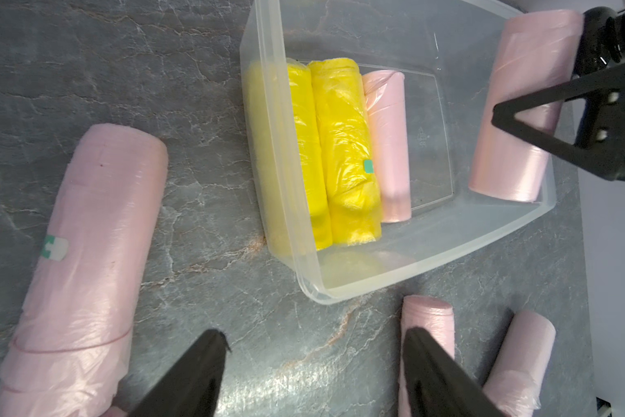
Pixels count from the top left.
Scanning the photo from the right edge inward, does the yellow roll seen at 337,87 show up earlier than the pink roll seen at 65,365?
yes
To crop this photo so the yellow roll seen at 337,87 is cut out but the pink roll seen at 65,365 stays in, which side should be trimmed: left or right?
right
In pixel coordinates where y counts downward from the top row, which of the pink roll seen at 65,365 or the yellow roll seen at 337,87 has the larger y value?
the pink roll
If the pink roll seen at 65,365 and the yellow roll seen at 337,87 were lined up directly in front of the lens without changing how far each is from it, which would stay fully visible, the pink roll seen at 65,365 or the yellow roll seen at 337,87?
the pink roll
